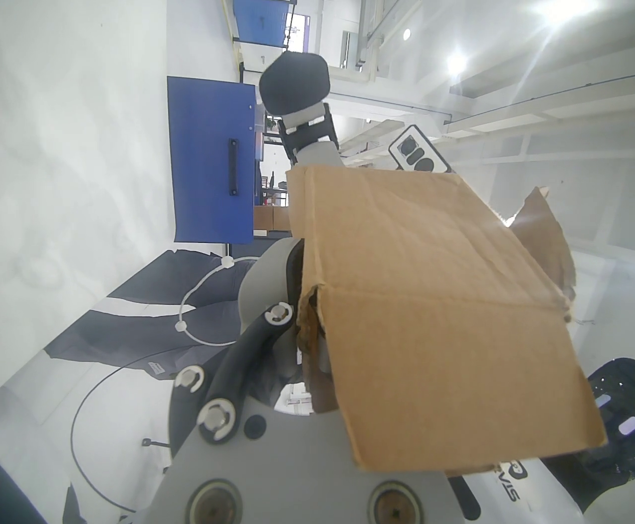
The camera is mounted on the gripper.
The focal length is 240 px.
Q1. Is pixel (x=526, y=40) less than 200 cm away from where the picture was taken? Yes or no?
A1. No.

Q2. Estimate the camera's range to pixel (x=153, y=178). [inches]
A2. About 17.1 in.

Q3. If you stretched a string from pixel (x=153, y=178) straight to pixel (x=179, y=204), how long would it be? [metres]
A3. About 0.154 m.

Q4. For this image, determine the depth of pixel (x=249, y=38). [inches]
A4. About 163.0 in.

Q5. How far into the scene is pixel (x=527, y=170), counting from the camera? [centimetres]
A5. About 424.9 cm.

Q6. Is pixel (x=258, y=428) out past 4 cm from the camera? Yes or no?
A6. Yes.

